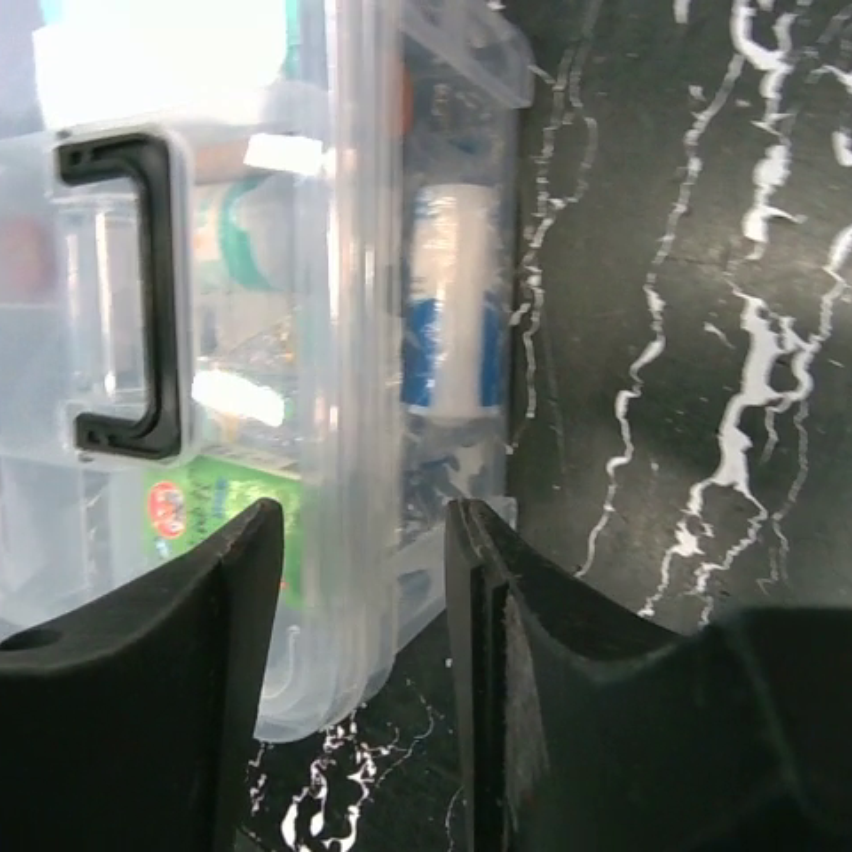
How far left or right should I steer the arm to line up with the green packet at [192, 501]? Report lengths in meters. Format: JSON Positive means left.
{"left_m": 0.045}
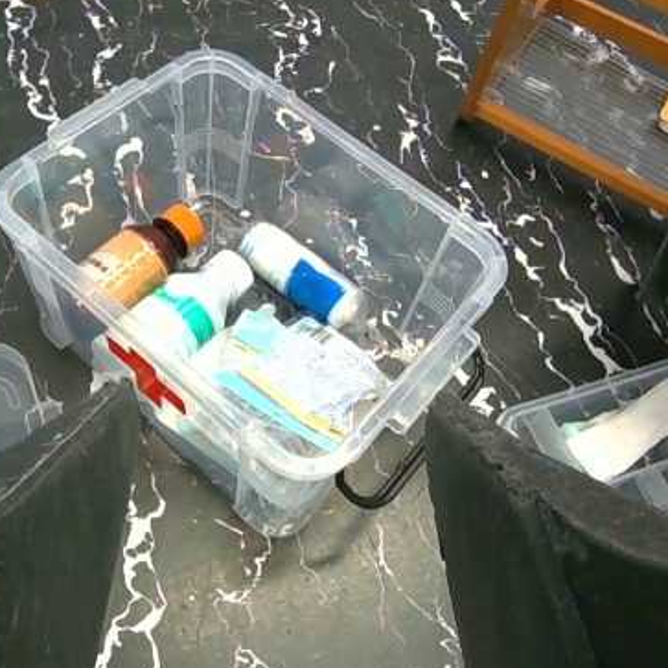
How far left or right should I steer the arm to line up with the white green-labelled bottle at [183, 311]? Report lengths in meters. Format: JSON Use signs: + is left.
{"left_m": 0.058}
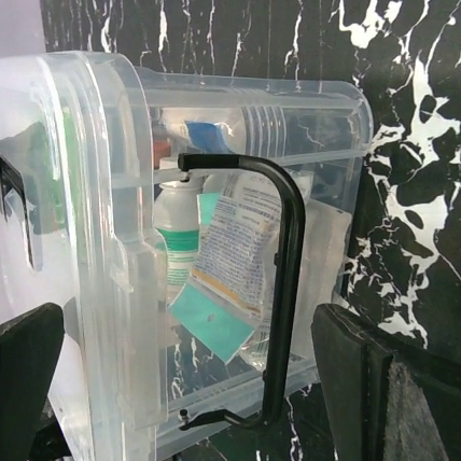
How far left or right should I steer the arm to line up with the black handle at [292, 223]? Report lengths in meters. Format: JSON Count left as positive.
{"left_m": -0.034}
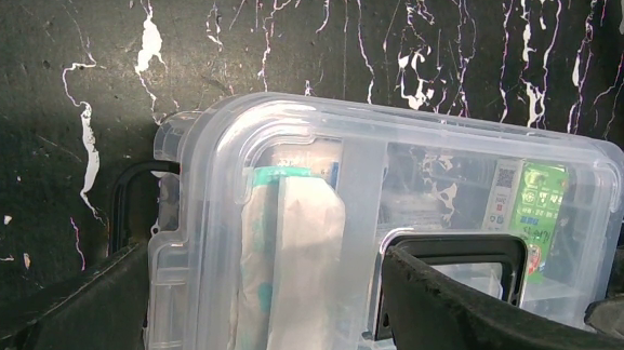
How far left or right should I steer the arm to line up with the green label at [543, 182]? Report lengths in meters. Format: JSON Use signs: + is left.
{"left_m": -0.122}
